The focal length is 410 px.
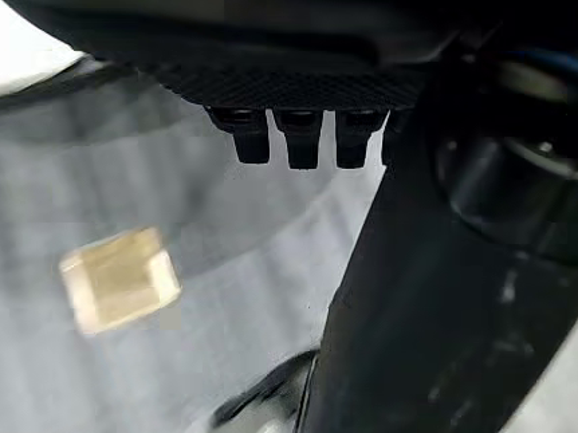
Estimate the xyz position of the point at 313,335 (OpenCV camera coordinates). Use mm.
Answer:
(37, 174, 589)

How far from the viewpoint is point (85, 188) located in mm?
615

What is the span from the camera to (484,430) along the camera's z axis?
0.06 m

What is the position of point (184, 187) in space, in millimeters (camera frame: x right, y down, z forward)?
(-153, -43, 623)

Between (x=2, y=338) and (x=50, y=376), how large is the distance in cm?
8.0

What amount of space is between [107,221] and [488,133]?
626 millimetres

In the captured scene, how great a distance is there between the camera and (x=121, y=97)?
64.6 centimetres

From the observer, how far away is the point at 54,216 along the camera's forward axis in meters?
0.60

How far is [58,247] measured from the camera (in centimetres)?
59.6

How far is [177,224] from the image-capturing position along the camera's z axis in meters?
0.61

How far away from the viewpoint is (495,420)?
60 millimetres

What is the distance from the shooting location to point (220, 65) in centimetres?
6.5

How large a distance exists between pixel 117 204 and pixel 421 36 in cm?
61.8

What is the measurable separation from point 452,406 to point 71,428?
625mm

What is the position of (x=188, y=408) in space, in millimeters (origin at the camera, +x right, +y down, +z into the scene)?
(-132, 258, 561)

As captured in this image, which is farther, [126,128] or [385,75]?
[126,128]

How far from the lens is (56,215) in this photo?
0.60 m

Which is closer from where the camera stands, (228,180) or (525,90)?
(525,90)

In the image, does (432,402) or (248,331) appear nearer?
(432,402)

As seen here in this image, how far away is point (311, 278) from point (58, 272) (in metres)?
0.35

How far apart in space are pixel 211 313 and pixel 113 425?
183mm
